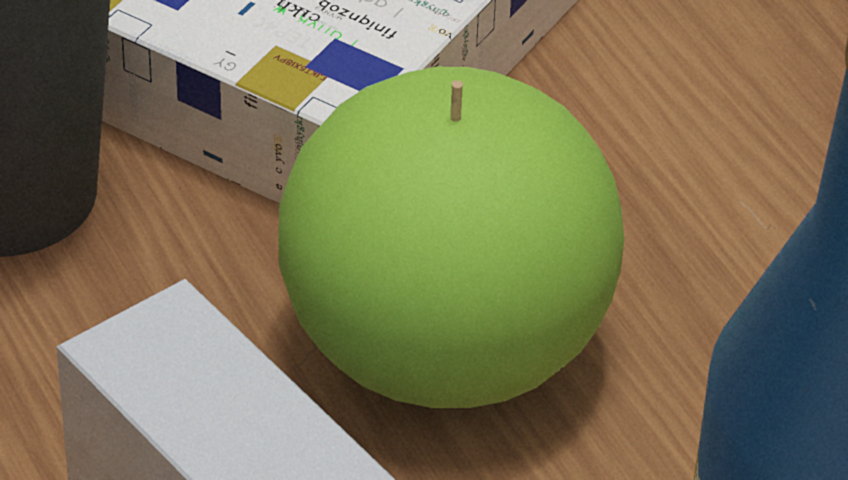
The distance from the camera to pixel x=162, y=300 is 674 millimeters.
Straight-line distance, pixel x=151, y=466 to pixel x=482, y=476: 90 millimeters.
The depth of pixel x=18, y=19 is 690 millimeters.
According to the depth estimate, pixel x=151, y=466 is 650 millimeters from the camera.
